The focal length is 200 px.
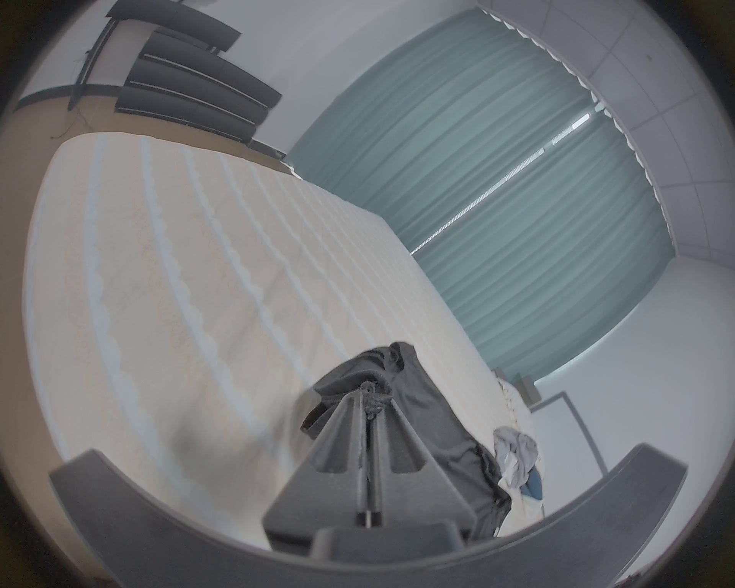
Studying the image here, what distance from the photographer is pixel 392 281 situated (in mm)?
635

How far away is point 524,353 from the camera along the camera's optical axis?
4.690ft

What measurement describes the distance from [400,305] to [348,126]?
6.080 feet

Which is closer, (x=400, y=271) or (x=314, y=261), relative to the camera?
(x=314, y=261)

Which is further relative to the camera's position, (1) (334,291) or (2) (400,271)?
(2) (400,271)

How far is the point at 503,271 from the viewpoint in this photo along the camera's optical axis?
136.5cm

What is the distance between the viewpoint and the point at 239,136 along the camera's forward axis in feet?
4.155

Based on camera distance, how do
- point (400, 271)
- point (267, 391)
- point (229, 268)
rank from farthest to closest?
point (400, 271), point (229, 268), point (267, 391)

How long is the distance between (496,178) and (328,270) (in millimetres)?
1595

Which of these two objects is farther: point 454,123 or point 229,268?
point 454,123

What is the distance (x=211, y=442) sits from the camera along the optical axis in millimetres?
100

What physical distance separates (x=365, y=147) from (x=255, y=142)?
1057 millimetres

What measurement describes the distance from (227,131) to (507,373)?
324.3cm

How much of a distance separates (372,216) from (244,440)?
1.136m

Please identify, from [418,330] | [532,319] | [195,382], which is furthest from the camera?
[532,319]

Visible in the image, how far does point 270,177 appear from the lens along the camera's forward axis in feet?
1.317

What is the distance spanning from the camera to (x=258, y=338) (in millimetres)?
186

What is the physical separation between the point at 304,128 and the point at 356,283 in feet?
7.011

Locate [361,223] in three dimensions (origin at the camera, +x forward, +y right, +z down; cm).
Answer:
(78.6, -2.0, -28.5)

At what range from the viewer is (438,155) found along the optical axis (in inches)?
52.08

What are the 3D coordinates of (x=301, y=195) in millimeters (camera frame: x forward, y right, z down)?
(475, -170, -256)

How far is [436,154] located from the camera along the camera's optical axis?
52.13 inches

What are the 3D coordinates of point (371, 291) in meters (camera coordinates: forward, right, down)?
(0.457, 0.012, -0.004)
